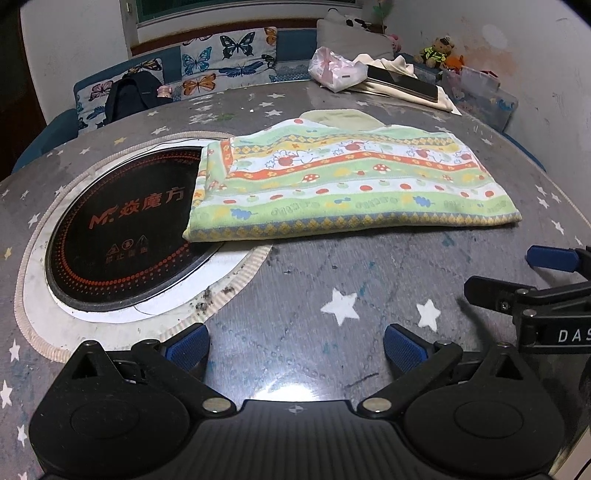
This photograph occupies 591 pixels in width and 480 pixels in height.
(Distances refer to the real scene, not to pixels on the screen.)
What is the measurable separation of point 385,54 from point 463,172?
189.8 centimetres

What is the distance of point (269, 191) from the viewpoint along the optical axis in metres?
0.21

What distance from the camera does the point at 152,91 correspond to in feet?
3.35

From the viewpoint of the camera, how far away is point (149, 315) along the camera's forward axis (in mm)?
167

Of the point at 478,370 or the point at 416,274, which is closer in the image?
the point at 478,370

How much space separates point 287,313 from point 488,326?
142mm

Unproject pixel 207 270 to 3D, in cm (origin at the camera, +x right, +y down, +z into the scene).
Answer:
(-6.4, 0.7, 19.0)

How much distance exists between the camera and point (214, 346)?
15.2 cm

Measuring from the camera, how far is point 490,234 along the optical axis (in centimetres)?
21.0

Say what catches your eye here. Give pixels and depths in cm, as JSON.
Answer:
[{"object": "round black induction hob", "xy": [118, 229], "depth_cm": 22.3}, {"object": "grey star-printed quilted bench", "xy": [296, 295], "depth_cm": 17.5}]

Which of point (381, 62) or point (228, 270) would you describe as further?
point (381, 62)

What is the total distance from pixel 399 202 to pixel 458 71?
162.4 centimetres

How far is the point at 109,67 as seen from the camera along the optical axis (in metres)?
1.17

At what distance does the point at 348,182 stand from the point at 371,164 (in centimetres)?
3.5

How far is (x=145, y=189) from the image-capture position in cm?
26.0

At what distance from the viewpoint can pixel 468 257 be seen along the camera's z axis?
7.58 inches

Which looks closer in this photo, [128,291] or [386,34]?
[128,291]

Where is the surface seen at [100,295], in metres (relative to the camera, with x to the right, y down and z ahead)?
(-0.156, 0.028, 0.176)
